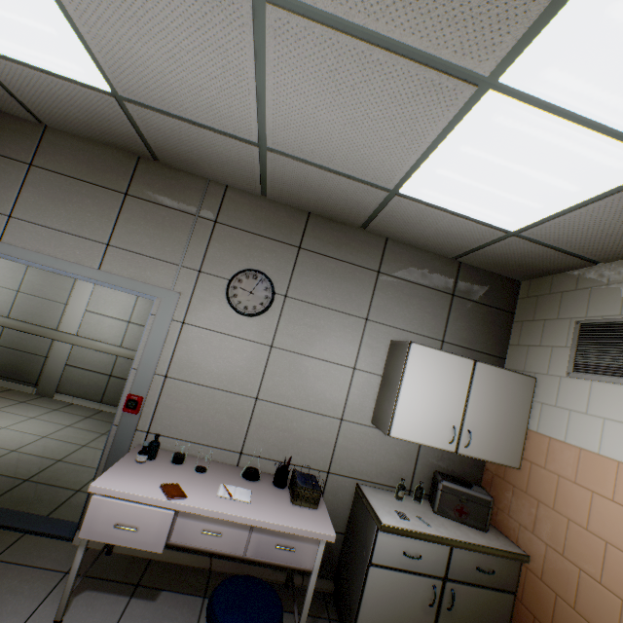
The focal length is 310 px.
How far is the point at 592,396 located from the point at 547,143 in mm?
1870

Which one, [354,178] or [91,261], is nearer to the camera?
[354,178]

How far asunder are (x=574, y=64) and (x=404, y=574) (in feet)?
10.1

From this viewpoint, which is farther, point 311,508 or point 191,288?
point 191,288

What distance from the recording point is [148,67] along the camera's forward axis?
175cm

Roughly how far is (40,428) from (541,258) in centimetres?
623

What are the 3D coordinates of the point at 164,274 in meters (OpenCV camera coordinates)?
(-1.33, -0.33, 2.80)

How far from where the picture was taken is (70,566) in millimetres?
2316

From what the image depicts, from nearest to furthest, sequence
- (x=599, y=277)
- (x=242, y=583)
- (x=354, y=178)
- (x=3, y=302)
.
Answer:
(x=242, y=583) → (x=354, y=178) → (x=599, y=277) → (x=3, y=302)

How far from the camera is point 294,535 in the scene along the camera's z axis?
7.01ft

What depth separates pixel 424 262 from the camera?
3.16m

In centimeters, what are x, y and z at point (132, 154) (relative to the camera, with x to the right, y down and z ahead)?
(-163, -144, 285)

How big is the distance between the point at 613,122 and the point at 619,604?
2.62 metres

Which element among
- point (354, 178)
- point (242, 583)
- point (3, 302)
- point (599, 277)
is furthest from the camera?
point (3, 302)

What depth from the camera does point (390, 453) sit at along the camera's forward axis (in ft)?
9.70

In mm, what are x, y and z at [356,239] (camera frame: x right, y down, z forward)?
(447, -707, 3078)

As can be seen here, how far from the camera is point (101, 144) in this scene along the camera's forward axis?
2.81m

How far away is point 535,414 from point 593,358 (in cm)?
66

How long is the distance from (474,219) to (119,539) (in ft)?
10.6

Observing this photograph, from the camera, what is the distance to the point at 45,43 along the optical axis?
1.78 meters

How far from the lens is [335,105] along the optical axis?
1654mm

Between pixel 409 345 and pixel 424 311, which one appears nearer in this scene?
pixel 409 345

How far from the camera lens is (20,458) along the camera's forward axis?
3451 millimetres
